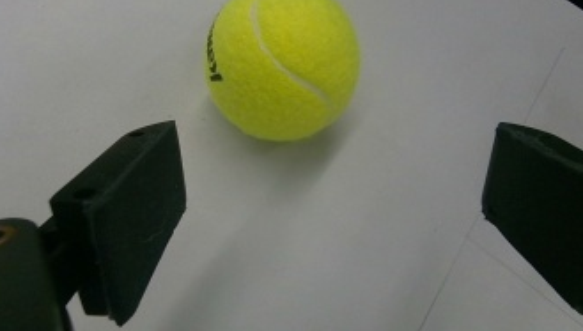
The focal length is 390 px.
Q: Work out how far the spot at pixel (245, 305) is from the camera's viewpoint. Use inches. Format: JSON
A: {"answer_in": 6}
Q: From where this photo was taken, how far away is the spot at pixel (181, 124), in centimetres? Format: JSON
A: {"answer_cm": 18}
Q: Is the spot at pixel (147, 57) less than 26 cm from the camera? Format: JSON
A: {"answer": true}
